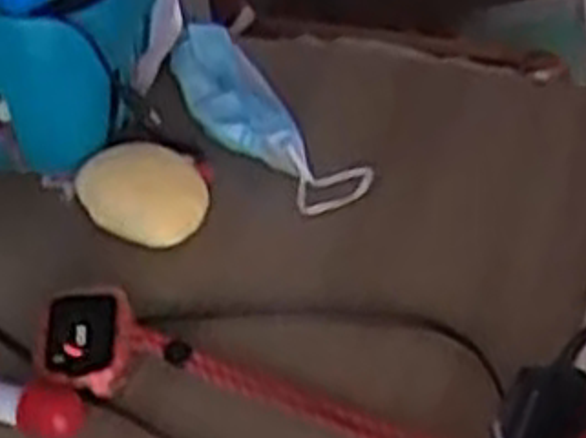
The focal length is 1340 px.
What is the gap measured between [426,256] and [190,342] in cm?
13.3

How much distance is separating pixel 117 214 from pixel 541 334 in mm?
225

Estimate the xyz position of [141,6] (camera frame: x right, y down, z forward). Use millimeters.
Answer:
(-83, -117, 726)

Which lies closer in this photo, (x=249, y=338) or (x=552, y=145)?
(x=249, y=338)

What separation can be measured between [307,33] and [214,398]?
0.81m

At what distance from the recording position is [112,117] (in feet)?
2.37

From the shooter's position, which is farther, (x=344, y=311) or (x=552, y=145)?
(x=552, y=145)

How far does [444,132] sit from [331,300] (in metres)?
0.15

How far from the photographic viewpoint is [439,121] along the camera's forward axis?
781 mm

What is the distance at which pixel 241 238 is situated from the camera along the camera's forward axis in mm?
714

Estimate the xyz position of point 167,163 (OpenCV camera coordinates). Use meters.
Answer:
(-0.068, -0.030, 0.718)

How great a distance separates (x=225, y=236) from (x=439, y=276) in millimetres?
116

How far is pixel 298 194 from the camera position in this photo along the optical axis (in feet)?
2.40

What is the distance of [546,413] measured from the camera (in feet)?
1.62

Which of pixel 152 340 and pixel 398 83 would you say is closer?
pixel 152 340

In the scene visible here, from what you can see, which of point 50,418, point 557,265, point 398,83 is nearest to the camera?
point 50,418

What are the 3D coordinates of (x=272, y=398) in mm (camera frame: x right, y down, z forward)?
(-10, 85, 641)

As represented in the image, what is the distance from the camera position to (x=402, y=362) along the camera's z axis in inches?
25.50

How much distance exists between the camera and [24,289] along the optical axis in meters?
0.71

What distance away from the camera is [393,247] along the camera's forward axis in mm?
704

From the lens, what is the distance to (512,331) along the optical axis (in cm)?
66.1

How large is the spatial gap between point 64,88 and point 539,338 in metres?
0.27

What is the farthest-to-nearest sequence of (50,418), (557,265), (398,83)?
(398,83) → (557,265) → (50,418)
